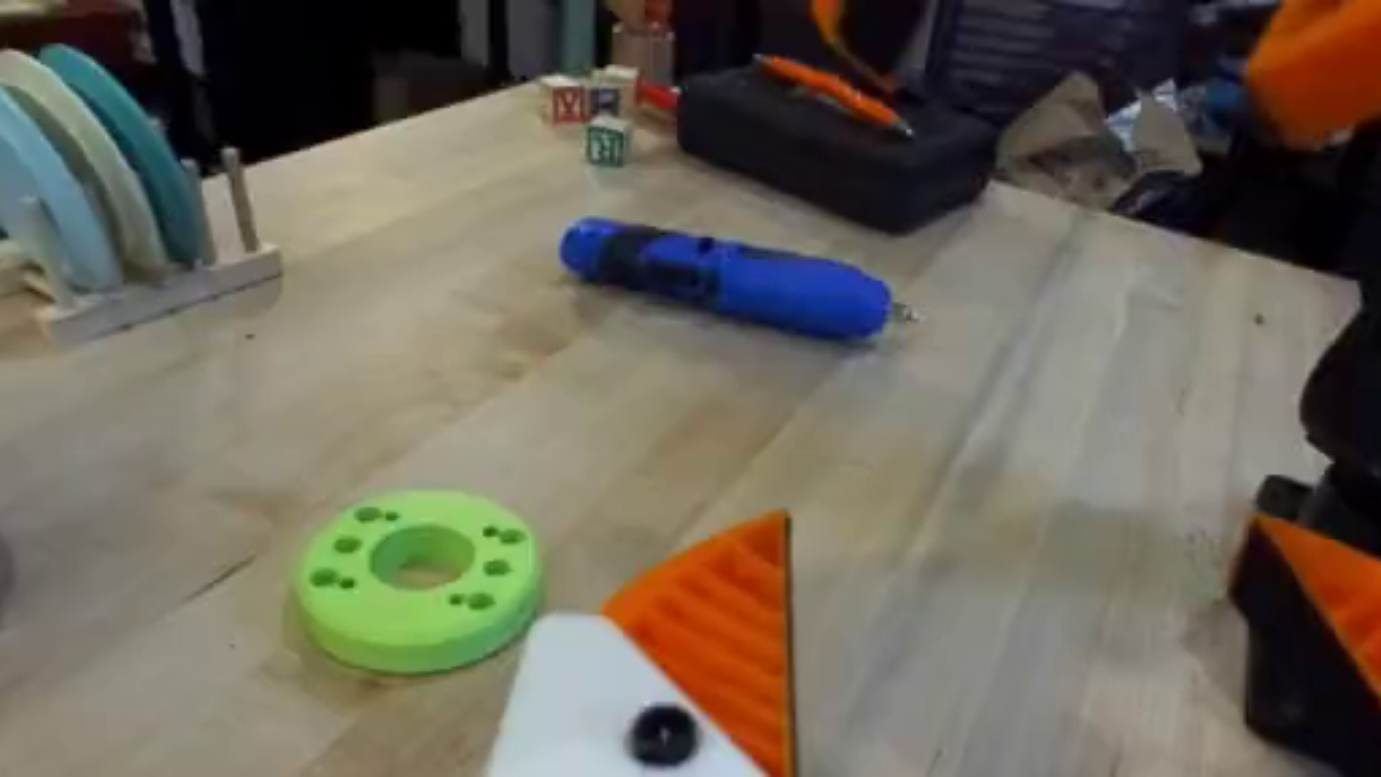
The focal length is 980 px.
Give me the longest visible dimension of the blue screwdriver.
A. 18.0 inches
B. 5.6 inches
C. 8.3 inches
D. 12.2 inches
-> C
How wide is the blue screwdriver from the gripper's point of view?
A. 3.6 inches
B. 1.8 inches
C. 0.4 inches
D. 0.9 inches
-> B
